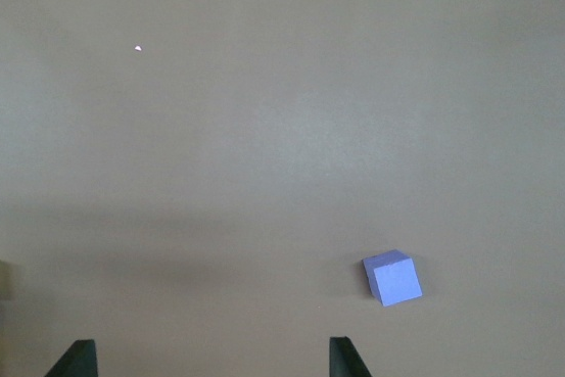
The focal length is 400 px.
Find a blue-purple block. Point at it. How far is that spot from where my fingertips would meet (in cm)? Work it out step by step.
Where the fingertips would meet: pixel (214, 341), depth ≈ 16.4 cm
Blue-purple block: pixel (393, 280), depth ≈ 57.4 cm
Ahead = object depth - fingertip depth = 57.4 - 16.4 = 41.0 cm
Right of the fingertips ≈ 23.4 cm
Down from the fingertips ≈ 6.1 cm
Distance = √(ahead² + right² + down²) = √(41.0² + 23.4² + 6.1²) = 47.6 cm
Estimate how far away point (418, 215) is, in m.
0.621
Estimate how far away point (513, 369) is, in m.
0.634
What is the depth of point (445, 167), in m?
0.614
